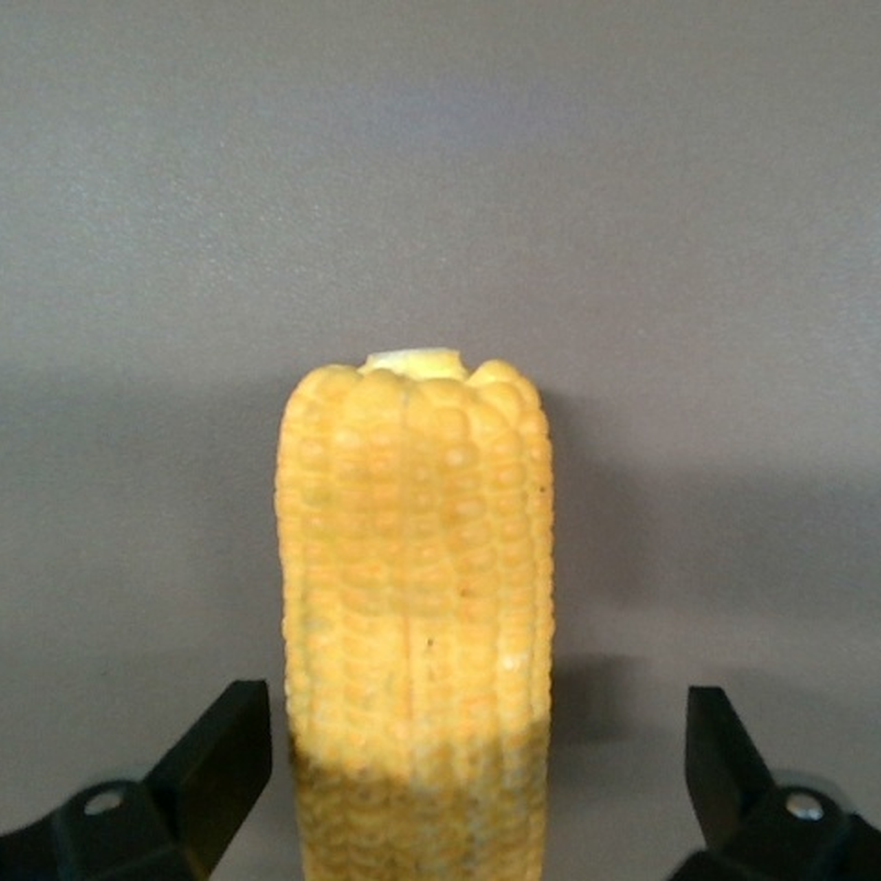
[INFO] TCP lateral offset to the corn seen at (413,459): Left 9 mm.
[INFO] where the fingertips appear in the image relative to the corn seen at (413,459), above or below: Below.
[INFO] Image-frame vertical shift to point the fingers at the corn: Up.
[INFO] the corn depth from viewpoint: 115 mm.
